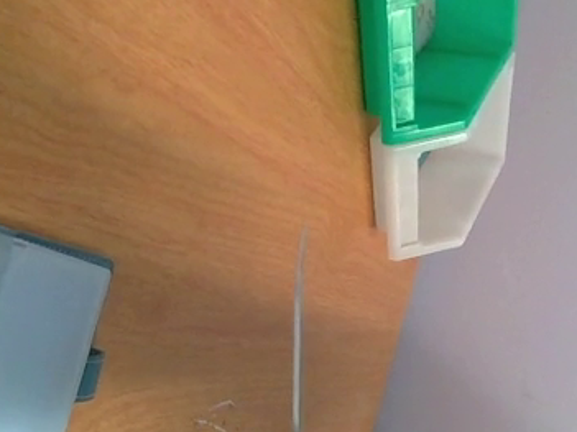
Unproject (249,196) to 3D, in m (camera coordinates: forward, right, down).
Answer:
(0.398, -0.024, -0.011)

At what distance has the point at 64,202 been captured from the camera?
0.888 ft

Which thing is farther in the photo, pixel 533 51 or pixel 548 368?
pixel 533 51

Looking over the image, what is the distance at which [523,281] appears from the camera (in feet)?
2.414

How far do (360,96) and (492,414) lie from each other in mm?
417

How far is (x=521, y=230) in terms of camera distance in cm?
75.1

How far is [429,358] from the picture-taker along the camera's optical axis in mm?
757

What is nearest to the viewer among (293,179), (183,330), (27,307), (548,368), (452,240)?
(27,307)

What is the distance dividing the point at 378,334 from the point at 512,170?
266 millimetres

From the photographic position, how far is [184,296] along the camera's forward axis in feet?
1.173

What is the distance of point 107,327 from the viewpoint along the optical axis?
307mm

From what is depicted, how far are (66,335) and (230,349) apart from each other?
0.165 m

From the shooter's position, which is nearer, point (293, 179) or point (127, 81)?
point (127, 81)

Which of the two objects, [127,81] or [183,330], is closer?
[127,81]

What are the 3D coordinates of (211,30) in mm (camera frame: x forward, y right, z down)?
(336, -39, -93)

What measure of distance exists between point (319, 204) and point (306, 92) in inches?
3.49

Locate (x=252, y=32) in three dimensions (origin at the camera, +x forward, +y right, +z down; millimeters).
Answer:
(368, -20, -101)

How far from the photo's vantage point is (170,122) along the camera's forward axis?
1.051 feet

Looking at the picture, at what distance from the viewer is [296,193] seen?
450mm

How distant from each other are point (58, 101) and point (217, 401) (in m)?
0.229

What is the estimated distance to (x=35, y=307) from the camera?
0.807 ft

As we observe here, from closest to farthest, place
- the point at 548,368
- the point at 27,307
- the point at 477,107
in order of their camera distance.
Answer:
the point at 27,307 → the point at 477,107 → the point at 548,368

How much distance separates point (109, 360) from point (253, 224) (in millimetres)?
135
